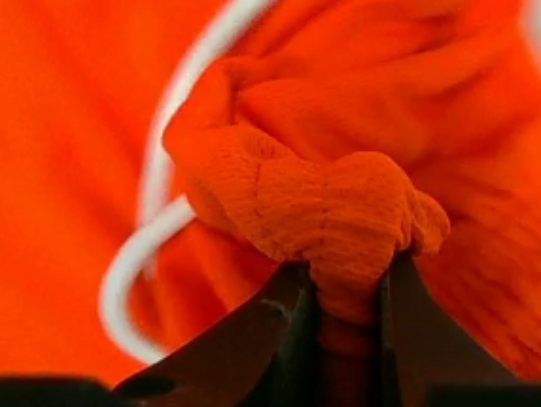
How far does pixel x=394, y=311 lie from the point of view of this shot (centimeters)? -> ~10.3 cm.
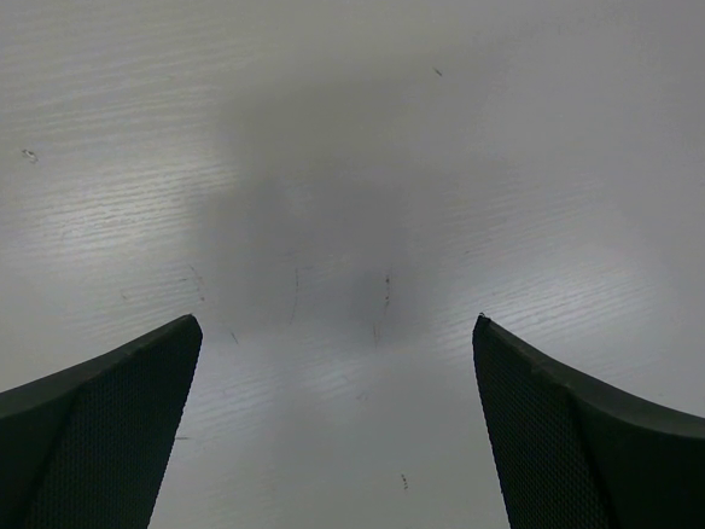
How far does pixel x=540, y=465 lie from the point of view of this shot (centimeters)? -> ~9.4 cm.
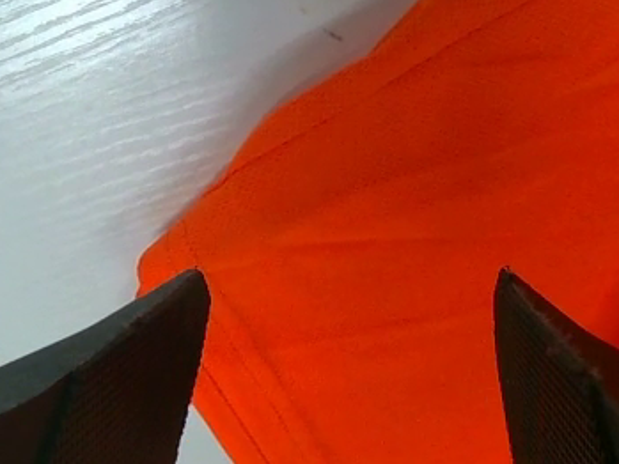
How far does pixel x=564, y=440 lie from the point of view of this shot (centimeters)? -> ~9.0 cm.
